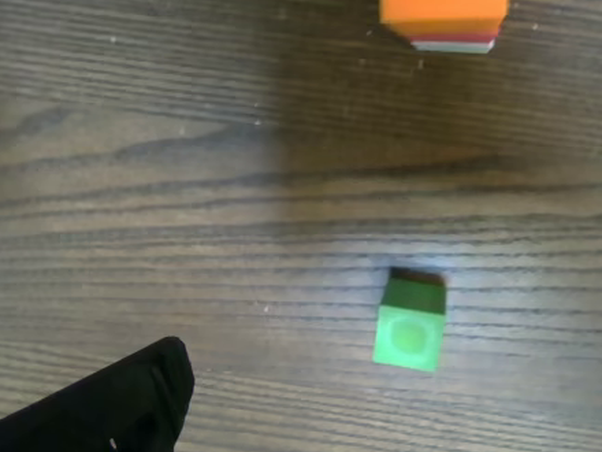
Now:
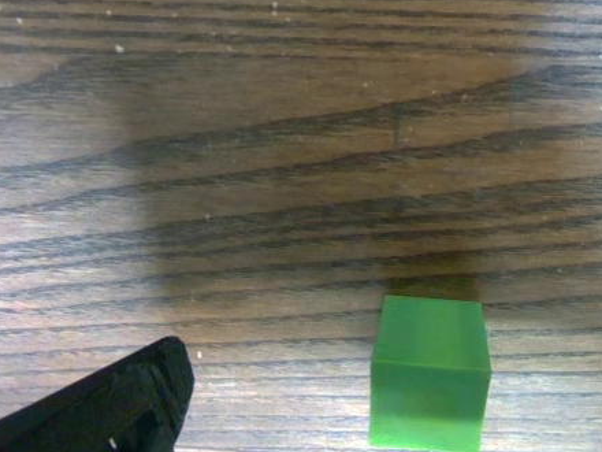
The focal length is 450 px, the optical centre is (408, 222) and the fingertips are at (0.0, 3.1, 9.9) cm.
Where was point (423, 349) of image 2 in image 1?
[410, 304]
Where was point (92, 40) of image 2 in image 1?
[244, 118]
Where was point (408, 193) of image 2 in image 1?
[407, 216]
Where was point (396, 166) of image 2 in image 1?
[402, 201]
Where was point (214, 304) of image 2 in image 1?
[282, 276]
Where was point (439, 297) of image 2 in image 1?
[422, 281]
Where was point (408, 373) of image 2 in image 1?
[401, 315]
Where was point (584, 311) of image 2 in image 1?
[508, 297]
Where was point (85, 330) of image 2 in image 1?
[196, 287]
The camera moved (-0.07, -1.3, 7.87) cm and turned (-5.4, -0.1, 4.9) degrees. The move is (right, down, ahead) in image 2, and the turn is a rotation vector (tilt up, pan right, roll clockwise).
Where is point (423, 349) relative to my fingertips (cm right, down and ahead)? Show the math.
In image 1: (410, 304)
Lens distortion: small
With the camera's turn undone = (410, 304) rotated by (5.4, 0.1, -4.9) degrees = (416, 260)
Shift in y = 260 - 349 = -89 px
Pixels from centre = 260 - 222 = 38 px
Depth = (focal length * move down - pixels from centre * move ahead) / shift = (450 * (-1.3) - 38 * 7.87) / (-89) = (-585 - 299.06) / (-89) = -884.06 / (-89) = 9.9 cm
Right of the camera = (x - centre x) * depth / focal length = (423 - 408) * 9.9 / 450 = 0.3 cm
Down from the camera = (y - centre y) * depth / focal length = (349 - 222) * 9.9 / 450 = 2.8 cm
Offset = (right, down, depth) - fingertips = (0.3, 2.8, 9.9) - (0.0, 3.1, 9.9) = (0.3, -0.3, 0.0) cm
Would closing now pinch that exact spot? yes
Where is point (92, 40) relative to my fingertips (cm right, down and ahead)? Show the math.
In image 1: (244, 118)
Lens distortion: small
With the camera's turn undone = (244, 118) rotated by (5.4, 0.1, -4.9) degrees = (230, 87)
Shift in x = 230 - 92 = 138 px
Pixels from centre = 230 - 408 = -178 px
Depth = (focal length * move right - pixels from centre * move ahead) / shift = (450 * (-0.07) - (-178) * 7.87) / 138 = (-31.5 - (-1400.86)) / 138 = 1369.36 / 138 = 9.9 cm
Right of the camera ≈ -7.1 cm
Down from the camera ≈ -4.1 cm
Offset = (right, down, depth) - fingertips = (-7.1, -4.1, 9.9) - (0.0, 3.1, 9.9) = (-7.1, -7.2, 0.0) cm
Would closing now pinch that exact spot? no
